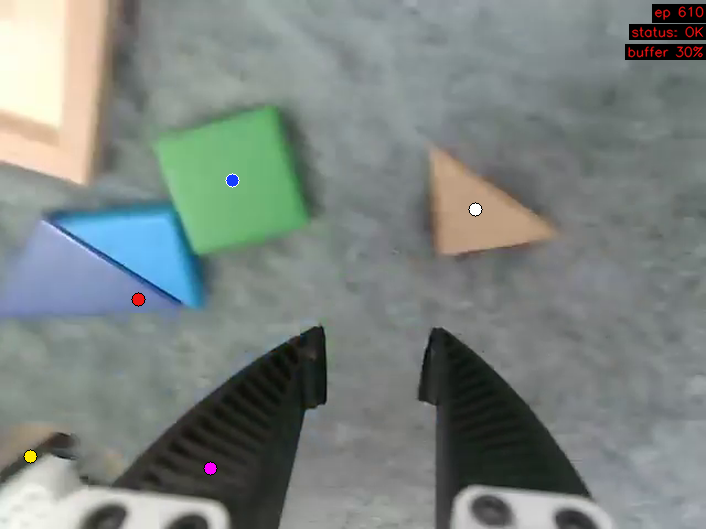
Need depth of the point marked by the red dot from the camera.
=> 16.0 centimetres.
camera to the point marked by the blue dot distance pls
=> 13.9 centimetres.
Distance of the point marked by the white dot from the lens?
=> 14.2 centimetres.
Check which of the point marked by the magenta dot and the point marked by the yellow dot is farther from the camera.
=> The point marked by the yellow dot.
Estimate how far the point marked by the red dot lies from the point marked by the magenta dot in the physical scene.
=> 9.2 centimetres.
